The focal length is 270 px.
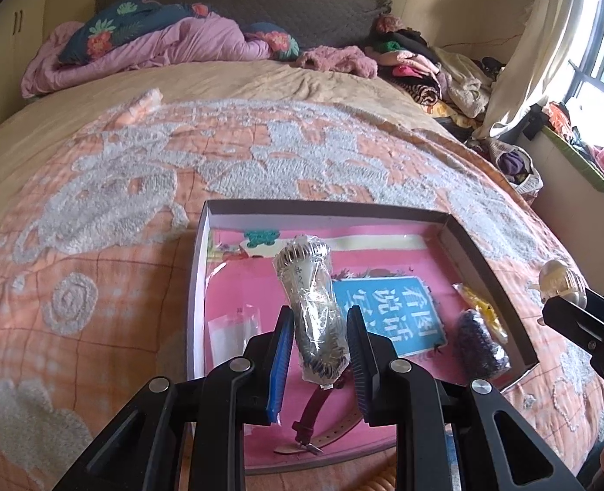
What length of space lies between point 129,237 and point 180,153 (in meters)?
0.182

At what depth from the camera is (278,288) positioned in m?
0.236

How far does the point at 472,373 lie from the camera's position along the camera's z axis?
0.627ft

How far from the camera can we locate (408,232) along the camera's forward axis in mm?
322

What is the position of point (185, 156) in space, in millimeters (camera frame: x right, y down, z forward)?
(-176, -133, 360)

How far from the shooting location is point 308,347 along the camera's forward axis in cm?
10.8

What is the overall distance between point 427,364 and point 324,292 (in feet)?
0.512

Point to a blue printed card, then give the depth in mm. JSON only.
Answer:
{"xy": [393, 313], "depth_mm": 233}

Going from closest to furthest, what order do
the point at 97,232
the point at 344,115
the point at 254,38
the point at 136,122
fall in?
the point at 97,232 → the point at 136,122 → the point at 344,115 → the point at 254,38

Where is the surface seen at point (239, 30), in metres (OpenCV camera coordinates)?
(-0.335, -1.077, 1.004)

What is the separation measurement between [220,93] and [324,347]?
2.413 ft

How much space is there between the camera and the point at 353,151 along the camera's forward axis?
476mm

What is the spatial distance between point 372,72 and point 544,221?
1415mm

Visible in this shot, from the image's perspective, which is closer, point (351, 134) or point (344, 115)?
point (351, 134)

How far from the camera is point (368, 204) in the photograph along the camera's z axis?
294mm

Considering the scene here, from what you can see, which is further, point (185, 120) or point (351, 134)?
point (351, 134)

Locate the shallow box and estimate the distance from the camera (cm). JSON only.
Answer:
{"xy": [470, 258], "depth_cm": 28.7}

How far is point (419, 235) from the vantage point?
12.85 inches

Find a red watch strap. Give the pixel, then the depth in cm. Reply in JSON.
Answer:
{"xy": [310, 411], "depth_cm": 14.5}

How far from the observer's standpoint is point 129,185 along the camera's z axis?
11.71 inches

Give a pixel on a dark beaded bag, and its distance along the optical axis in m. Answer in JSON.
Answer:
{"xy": [480, 343], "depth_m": 0.193}
